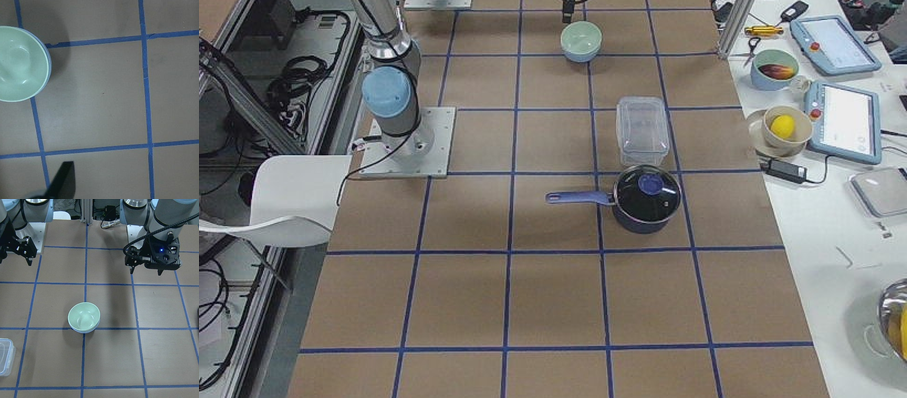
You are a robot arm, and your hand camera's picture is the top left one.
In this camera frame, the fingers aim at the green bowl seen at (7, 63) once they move up.
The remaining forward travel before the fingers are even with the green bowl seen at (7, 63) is 289 mm.
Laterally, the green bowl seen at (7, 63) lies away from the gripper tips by 246 mm to the left.
